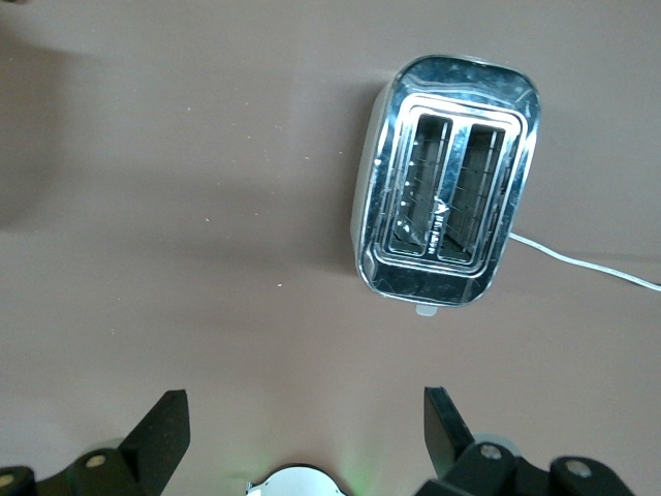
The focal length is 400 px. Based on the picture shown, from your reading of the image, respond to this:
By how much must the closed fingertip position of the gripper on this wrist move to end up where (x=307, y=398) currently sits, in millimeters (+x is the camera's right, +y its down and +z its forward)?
(-32, 188, 500)

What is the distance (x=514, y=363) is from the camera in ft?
2.116

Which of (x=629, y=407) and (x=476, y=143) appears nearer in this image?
(x=476, y=143)

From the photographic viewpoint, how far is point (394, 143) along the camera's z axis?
15.26 inches

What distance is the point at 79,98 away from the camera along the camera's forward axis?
0.543 metres

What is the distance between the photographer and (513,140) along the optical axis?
0.387 metres

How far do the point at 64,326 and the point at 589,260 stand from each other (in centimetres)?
82.3

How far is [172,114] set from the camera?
54.8 centimetres

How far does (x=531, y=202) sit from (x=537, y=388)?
12.30 inches

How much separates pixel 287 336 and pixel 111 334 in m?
0.283

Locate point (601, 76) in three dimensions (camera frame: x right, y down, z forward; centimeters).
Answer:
(36.3, -23.3, 53.4)

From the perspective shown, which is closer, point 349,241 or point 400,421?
point 349,241

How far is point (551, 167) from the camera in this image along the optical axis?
566mm

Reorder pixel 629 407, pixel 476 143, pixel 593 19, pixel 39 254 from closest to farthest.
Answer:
pixel 476 143
pixel 593 19
pixel 39 254
pixel 629 407

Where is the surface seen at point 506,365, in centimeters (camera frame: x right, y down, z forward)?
(28.2, 18.8, 64.6)

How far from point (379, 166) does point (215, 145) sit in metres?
0.275

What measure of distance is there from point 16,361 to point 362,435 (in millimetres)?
585

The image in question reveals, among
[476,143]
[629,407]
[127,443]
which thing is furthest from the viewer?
[629,407]

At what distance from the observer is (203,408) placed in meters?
0.669

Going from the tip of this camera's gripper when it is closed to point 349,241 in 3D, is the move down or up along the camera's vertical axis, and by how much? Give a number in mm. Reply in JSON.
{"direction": "up", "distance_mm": 72}

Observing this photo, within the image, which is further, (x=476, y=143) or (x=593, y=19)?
(x=593, y=19)

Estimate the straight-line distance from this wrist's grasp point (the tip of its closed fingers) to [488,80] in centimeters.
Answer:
33.8

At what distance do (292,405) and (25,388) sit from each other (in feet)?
1.466

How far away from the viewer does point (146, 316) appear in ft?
2.055

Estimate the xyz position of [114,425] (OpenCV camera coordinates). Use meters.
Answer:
(-0.375, 0.301, 0.679)

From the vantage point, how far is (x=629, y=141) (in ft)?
1.820

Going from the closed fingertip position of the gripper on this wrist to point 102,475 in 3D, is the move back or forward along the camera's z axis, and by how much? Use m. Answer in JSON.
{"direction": "back", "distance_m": 0.066}
